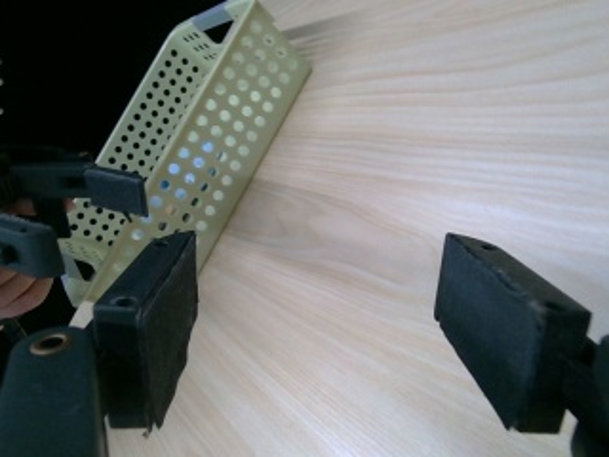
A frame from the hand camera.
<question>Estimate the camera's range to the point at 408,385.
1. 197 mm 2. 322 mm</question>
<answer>1</answer>
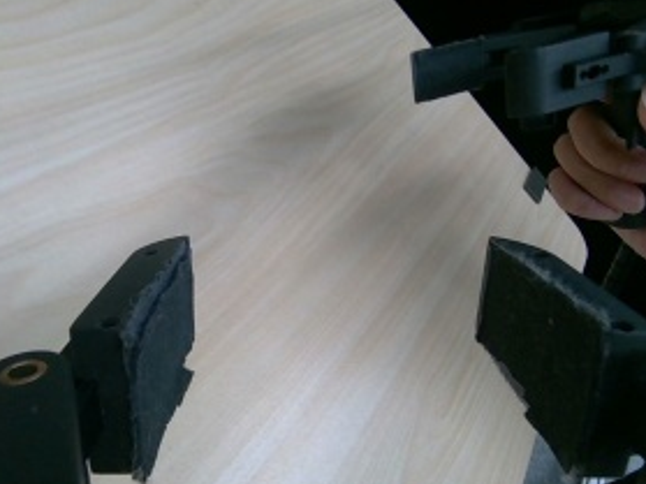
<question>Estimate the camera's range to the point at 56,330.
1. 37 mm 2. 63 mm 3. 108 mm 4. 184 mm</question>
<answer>4</answer>
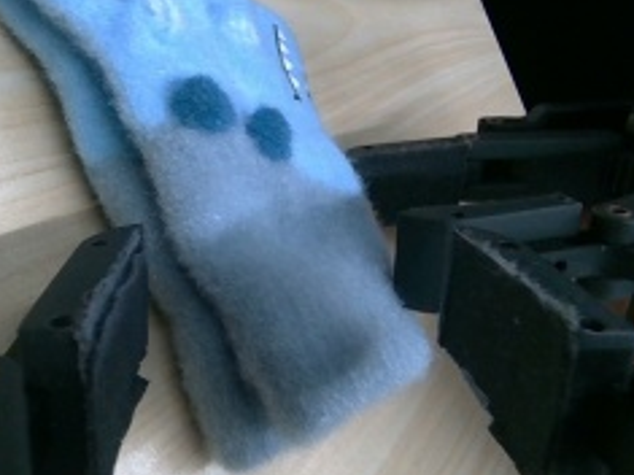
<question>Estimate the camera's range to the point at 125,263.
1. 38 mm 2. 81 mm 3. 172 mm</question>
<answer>2</answer>
